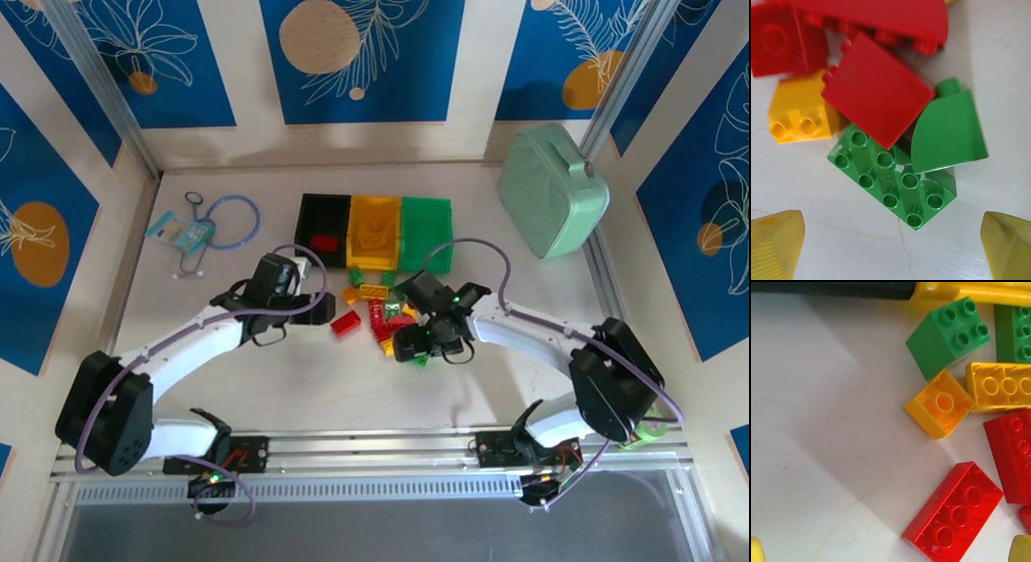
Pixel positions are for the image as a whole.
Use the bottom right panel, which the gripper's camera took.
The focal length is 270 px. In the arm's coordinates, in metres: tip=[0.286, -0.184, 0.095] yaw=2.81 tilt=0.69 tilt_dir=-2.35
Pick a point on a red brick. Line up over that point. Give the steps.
Red brick: at (952, 515)
Where the gripper would land: (844, 526)
Offset right in the image ≈ 0.063 m
Offset up in the image ≈ 0.006 m
Image right, in the arm's axes = (cos(yaw), sin(yaw)) = (cos(2.81), sin(2.81)) = (-0.946, 0.326)
Image up, in the arm's axes = (-sin(yaw), cos(yaw)) = (-0.326, -0.946)
Move = offset right × image right + offset up × image up = 0.063 × (-0.946, 0.326) + 0.006 × (-0.326, -0.946) = (-0.062, 0.015) m
Target = tip + move = (0.286, -0.184) + (-0.062, 0.015) = (0.224, -0.169) m
Length of the move = √((-0.062)² + 0.015²) = 0.064 m
Lined up to begin with (within 0.02 m)? 0.064 ≥ 0.02, so no
